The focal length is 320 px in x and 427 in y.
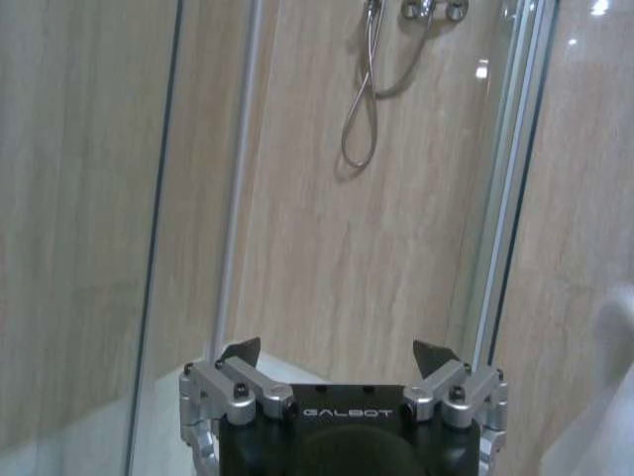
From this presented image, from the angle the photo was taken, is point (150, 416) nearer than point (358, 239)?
Yes

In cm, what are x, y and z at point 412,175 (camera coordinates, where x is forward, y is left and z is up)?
(109.6, -30.2, 16.9)

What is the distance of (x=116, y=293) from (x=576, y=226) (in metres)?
1.272

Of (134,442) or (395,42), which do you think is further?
(395,42)

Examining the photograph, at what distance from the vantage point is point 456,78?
106.4 centimetres

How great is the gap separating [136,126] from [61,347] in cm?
39.7

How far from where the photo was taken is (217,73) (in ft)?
3.260

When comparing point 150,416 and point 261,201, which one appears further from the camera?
point 261,201

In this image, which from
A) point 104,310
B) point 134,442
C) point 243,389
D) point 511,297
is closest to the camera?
point 243,389

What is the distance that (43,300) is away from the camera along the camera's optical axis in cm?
63.4

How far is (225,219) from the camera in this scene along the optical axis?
1.027 meters

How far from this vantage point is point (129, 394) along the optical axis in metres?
0.840

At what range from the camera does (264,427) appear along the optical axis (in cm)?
13.3

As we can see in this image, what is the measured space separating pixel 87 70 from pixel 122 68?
76 millimetres

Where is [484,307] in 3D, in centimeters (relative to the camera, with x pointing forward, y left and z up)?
(101.1, -50.5, -15.5)

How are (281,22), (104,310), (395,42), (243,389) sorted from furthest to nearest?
(281,22), (395,42), (104,310), (243,389)

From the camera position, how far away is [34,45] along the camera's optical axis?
558 mm

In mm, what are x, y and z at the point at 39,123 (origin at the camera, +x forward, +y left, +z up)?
(582, 516, 160)

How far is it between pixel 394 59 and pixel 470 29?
246 millimetres

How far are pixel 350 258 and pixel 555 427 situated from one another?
2.397 ft

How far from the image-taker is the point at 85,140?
66.1 cm

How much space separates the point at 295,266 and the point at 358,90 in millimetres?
526

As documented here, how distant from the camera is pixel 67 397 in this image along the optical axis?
702 millimetres
